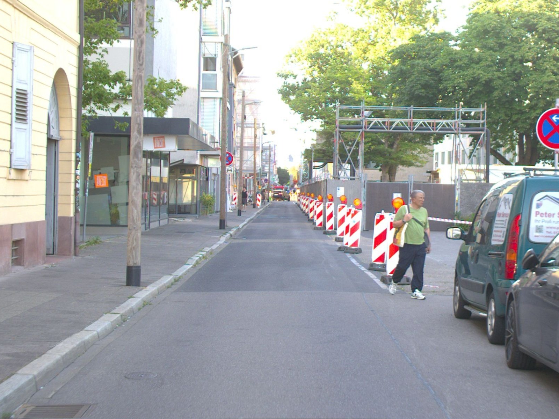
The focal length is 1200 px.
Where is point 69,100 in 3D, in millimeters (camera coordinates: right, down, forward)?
(-4300, -2214, 24564)

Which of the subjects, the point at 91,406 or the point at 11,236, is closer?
the point at 91,406

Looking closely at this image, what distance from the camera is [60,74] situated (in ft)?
73.3

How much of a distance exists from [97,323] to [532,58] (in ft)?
198

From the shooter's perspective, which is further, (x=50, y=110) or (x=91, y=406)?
(x=50, y=110)

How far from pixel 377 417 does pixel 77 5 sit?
1717 centimetres

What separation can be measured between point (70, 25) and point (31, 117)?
147 inches

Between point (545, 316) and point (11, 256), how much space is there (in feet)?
36.9

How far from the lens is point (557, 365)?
9.32m

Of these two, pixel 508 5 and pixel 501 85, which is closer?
pixel 501 85

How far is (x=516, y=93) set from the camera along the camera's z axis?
77.6m

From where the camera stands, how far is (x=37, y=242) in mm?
20605

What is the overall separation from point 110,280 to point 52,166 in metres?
3.66

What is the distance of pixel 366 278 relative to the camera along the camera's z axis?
71.3 feet

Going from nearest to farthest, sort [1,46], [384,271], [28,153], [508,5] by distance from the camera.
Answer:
[1,46] → [28,153] → [384,271] → [508,5]

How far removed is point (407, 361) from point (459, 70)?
60.9 m

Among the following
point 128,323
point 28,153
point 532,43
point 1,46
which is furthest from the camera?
point 532,43

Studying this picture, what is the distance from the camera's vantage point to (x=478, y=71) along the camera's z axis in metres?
70.1

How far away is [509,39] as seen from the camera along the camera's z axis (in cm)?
7085

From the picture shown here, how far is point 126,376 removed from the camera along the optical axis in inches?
396

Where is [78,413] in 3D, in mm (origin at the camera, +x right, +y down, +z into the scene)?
(-1430, 1445, 8553)

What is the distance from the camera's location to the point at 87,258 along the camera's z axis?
80.6 feet

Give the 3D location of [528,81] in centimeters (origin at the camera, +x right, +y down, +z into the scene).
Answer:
(1451, -743, 6958)
